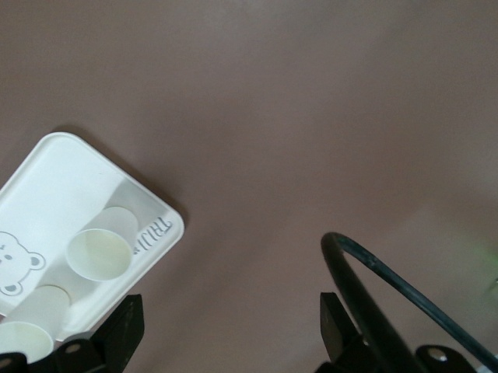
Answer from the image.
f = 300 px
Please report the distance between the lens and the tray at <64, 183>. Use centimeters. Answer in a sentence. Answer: Measured from the camera, the tray at <64, 183> is 39.9 centimeters away.
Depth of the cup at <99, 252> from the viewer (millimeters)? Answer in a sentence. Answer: Measured from the camera, the cup at <99, 252> is 369 millimeters away.
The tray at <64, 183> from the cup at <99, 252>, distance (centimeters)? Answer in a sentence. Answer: The Euclidean distance from the tray at <64, 183> to the cup at <99, 252> measures 11.1 centimeters.
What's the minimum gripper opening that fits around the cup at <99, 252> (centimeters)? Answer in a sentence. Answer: The cup at <99, 252> is roughly 9.8 centimeters across.
